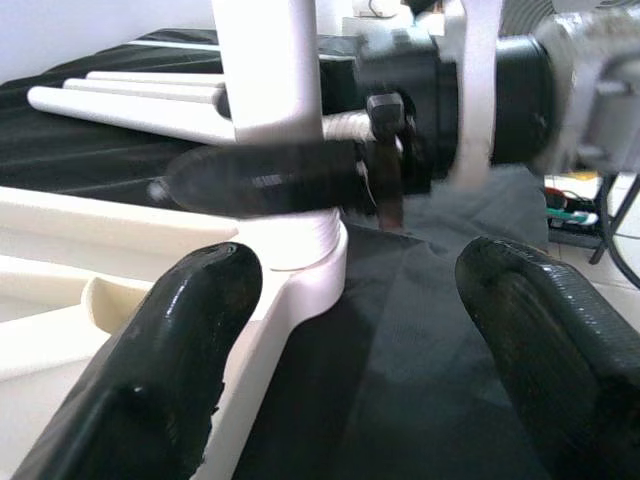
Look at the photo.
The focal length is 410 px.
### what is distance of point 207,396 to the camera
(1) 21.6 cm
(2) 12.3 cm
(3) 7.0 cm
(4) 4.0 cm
(3) 7.0 cm

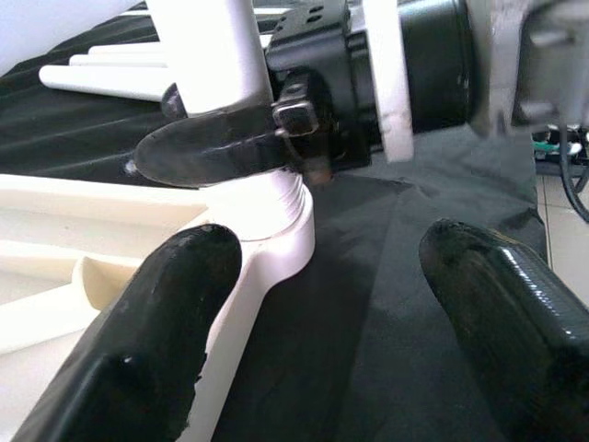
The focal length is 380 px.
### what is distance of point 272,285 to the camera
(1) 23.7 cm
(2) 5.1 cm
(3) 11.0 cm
(1) 23.7 cm

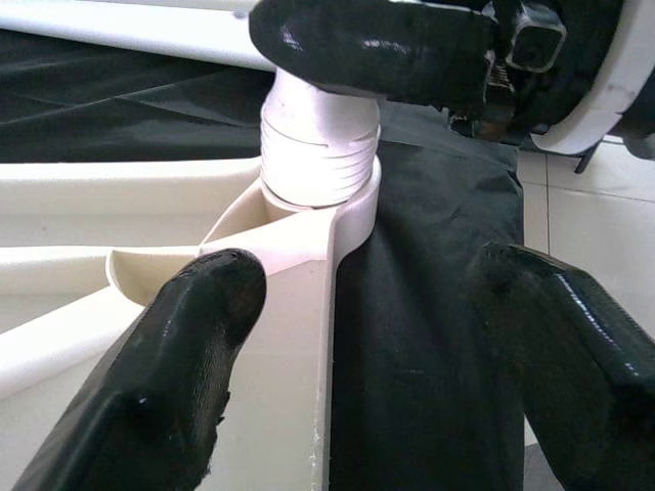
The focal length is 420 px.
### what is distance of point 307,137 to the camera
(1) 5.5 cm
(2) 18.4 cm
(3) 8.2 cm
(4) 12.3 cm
(2) 18.4 cm

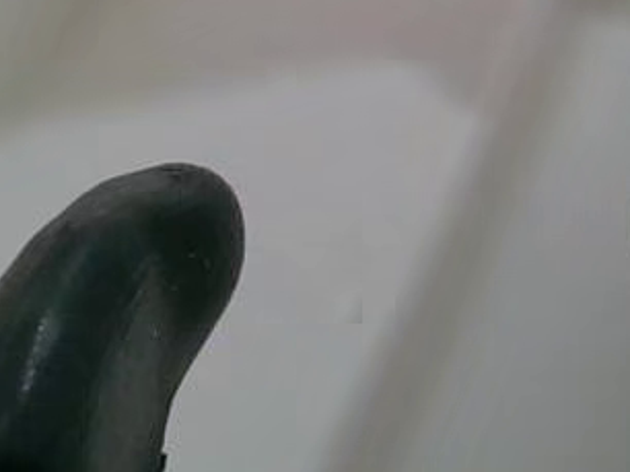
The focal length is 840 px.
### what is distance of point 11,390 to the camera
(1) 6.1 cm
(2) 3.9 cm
(1) 6.1 cm

